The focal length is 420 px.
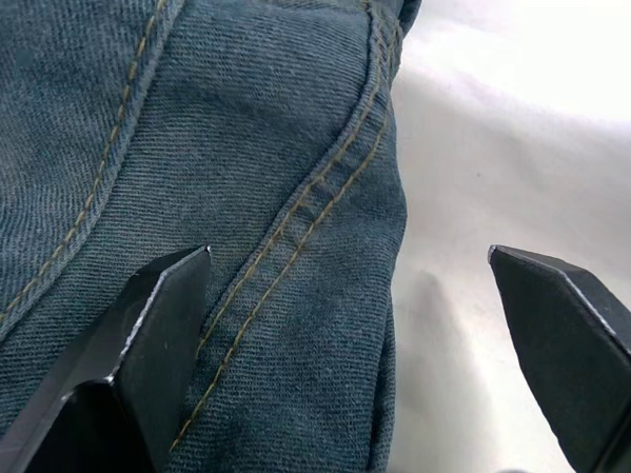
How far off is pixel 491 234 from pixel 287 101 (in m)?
0.08

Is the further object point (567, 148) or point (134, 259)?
point (567, 148)

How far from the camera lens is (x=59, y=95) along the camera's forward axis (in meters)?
0.09

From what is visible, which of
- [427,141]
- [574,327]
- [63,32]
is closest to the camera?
[574,327]

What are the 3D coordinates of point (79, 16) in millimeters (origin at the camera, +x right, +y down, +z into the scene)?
(-52, -49, 92)

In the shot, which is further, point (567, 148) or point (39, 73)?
point (567, 148)

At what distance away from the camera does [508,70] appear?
21.1cm

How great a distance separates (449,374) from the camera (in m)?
0.11

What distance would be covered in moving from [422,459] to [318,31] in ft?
0.35

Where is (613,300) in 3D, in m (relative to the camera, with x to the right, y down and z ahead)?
(0.050, 0.011, 0.069)

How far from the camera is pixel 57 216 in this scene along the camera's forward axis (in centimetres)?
9.2

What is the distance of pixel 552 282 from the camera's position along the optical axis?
76mm

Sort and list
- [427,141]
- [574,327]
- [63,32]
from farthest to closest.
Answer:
1. [427,141]
2. [63,32]
3. [574,327]

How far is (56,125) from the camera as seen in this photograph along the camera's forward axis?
0.310 ft

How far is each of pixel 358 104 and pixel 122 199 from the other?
0.208 feet

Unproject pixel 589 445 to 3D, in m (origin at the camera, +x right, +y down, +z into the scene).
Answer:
(0.044, 0.034, 0.067)

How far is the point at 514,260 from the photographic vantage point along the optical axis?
9.1cm

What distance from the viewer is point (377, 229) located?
113mm

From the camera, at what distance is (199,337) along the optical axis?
92mm

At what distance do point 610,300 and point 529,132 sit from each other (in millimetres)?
133

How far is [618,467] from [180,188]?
0.10 metres

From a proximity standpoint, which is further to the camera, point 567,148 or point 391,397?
point 567,148
